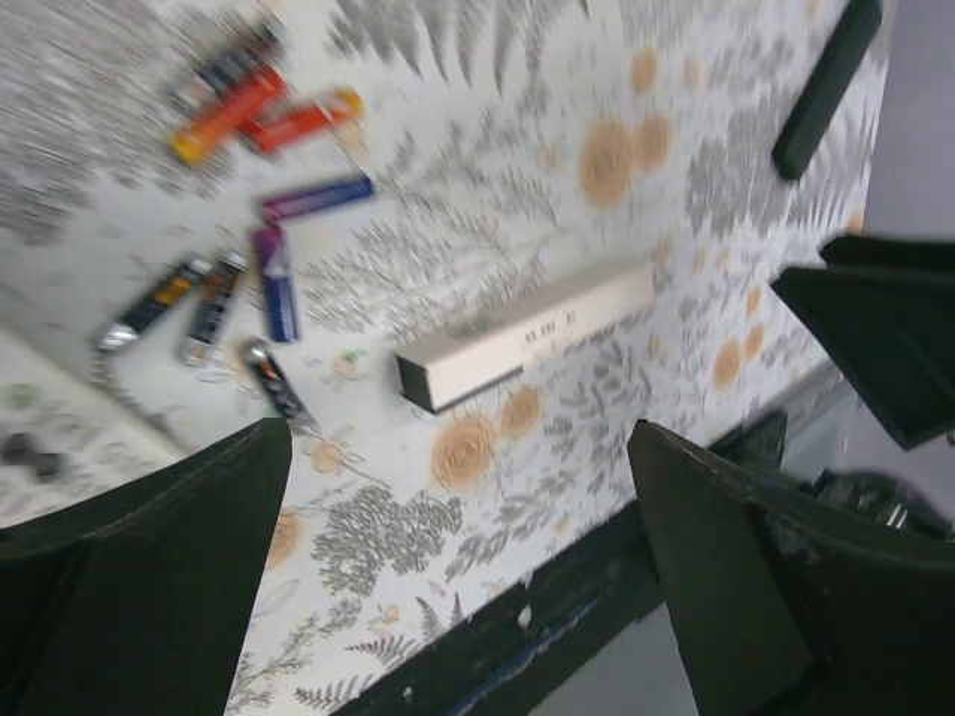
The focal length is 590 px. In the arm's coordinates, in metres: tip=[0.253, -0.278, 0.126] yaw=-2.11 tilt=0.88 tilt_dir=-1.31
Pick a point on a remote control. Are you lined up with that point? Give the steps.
Remote control: pixel (45, 433)
Spot straight below the gripper: (283, 347)
Offset right in the picture ≈ -0.081 m
Offset up in the picture ≈ -0.008 m
Picture right, in the arm's axes = (cos(yaw), sin(yaw)) = (cos(-2.11), sin(-2.11)) = (-0.513, -0.858)
Picture up, in the arm's axes = (-sin(yaw), cos(yaw)) = (0.858, -0.513)
Move = offset right × picture right + offset up × picture up = -0.081 × (-0.513, -0.858) + (-0.008) × (0.858, -0.513) = (0.035, 0.074) m
Goal = tip + move = (0.253, -0.278) + (0.035, 0.074) = (0.288, -0.204) m
Length of the move = √(0.035² + 0.074²) = 0.082 m
Lined up (within 0.02 m)? 0.082 ≥ 0.02, so no
